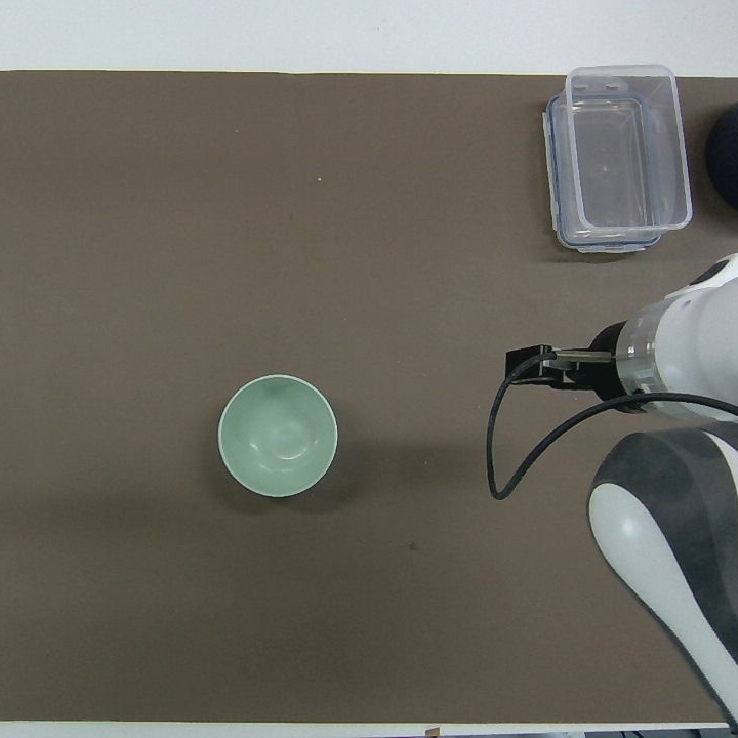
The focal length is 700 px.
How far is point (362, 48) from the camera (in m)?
0.910
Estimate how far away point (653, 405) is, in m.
0.490
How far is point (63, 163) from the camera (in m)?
0.890
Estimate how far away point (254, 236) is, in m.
0.880
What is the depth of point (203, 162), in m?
0.890
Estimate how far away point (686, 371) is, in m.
0.441
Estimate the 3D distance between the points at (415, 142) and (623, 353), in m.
0.485
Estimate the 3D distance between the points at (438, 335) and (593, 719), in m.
0.480
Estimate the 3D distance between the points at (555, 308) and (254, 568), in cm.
48.7
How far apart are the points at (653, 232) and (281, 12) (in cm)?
54.9
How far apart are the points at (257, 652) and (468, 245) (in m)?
0.554
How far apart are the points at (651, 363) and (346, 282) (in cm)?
45.2
